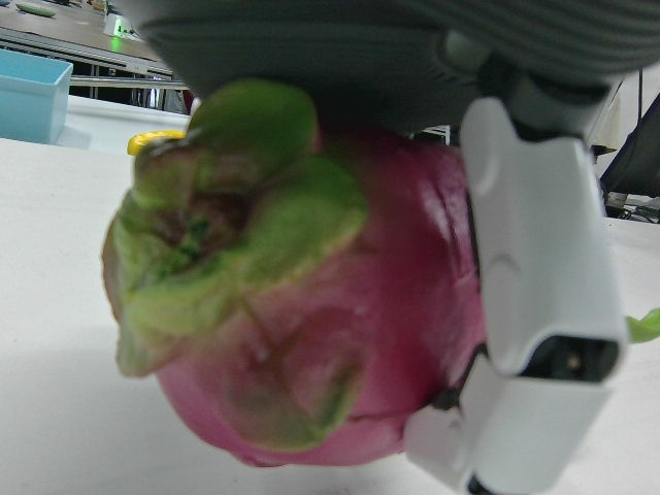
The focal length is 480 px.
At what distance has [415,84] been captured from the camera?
0.292ft

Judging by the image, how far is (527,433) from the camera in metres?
0.079

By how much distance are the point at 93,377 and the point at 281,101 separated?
0.572 ft

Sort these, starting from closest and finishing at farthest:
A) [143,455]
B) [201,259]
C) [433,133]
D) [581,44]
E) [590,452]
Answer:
[581,44] < [201,259] < [433,133] < [143,455] < [590,452]

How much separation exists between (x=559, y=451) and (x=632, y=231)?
860mm

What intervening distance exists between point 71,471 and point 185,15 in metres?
0.161

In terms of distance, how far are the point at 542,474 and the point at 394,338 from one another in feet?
0.113

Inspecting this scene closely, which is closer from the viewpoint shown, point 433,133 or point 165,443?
point 433,133

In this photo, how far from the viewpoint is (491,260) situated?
78 millimetres

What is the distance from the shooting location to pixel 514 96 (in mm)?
76

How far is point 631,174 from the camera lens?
3.395 feet

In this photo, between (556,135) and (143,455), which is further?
(143,455)

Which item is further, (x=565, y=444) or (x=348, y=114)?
(x=348, y=114)

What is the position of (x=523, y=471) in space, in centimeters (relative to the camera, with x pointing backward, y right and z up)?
(-8.2, 3.3, -3.9)

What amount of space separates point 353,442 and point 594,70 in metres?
0.081

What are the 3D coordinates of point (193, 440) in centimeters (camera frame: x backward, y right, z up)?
(-19.1, -5.5, -7.9)

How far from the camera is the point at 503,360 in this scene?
7.5cm

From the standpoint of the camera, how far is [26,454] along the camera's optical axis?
0.551 ft

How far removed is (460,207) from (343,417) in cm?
5.0

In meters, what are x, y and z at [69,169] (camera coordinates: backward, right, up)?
(-0.422, -0.232, 0.067)

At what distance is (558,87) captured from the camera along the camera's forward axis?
0.235ft

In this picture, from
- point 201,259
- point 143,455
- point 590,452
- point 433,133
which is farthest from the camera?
point 590,452

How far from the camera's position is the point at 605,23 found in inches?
2.39
